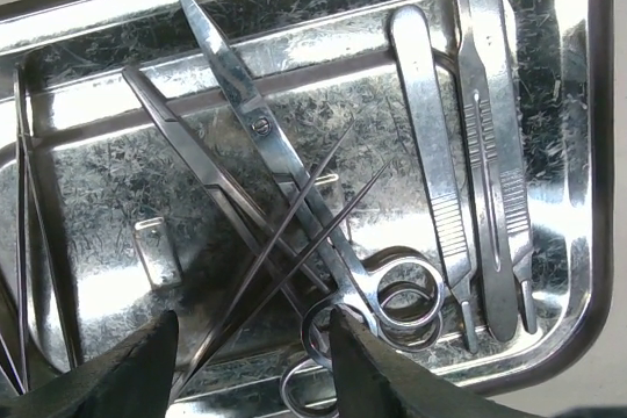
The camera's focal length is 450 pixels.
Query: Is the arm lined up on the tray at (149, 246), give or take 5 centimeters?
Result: yes
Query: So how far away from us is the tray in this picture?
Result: approximately 15.4 centimeters
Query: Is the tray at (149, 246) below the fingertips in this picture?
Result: no
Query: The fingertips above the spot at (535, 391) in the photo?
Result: yes
